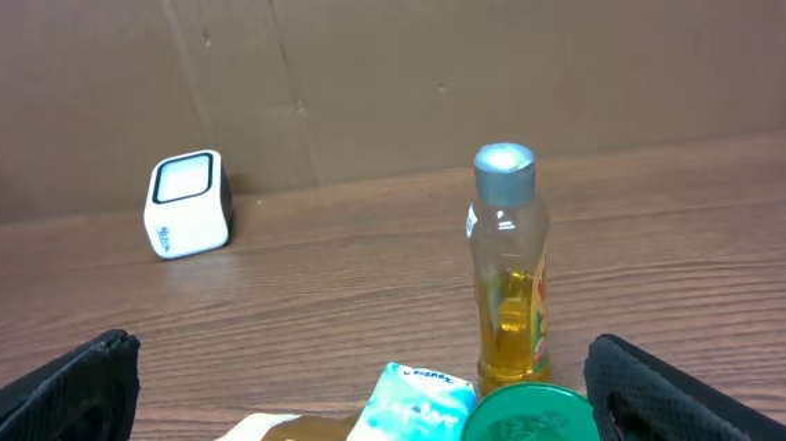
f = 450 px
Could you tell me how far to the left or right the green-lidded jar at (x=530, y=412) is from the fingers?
6.7 cm to the right
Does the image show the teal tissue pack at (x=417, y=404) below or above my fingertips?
below
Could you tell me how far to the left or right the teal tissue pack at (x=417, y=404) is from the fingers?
2.2 cm to the right
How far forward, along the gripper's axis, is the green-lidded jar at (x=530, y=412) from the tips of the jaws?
roughly 6.2 cm
